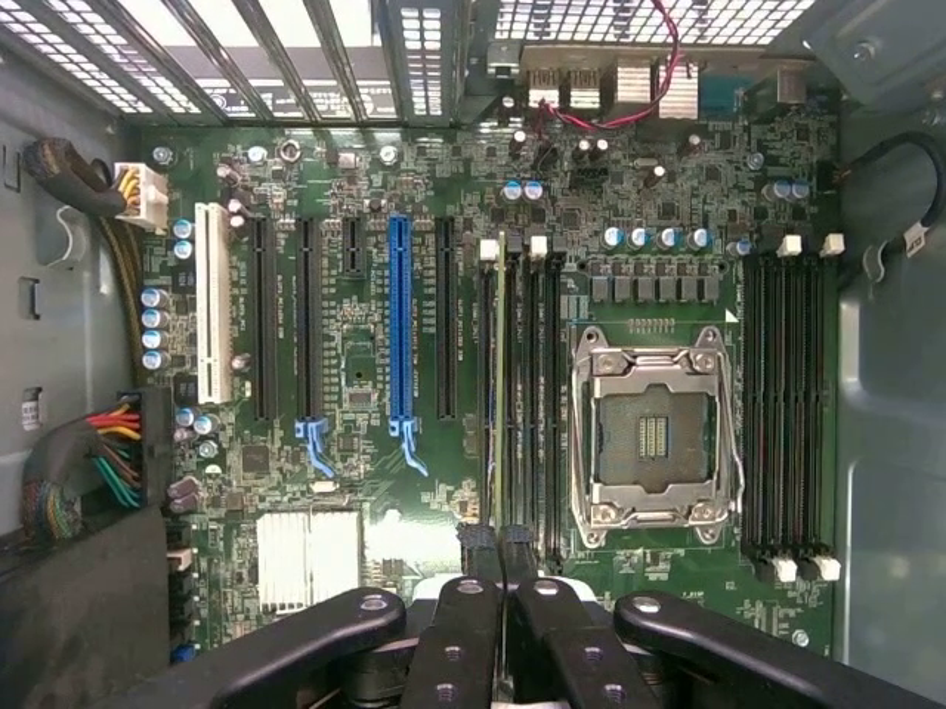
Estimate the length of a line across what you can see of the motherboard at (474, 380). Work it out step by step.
Actual size ≈ 30.6 cm
Edge pixels: (170, 386), (832, 375)
Size in pixels = √((832 - 170)² + (386 - 375)²) = 662 px
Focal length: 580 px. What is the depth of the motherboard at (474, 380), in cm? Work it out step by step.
Depth = focal length · actual size / size in pixels = 580 · 30.6 / 662 = 26.8 cm
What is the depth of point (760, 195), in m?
0.27
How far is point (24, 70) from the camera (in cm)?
19.7
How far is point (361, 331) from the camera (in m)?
0.27
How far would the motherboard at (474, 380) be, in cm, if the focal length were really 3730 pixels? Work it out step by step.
Depth = focal length · actual size / size in pixels = 3730 · 30.6 / 662 = 172.4 cm
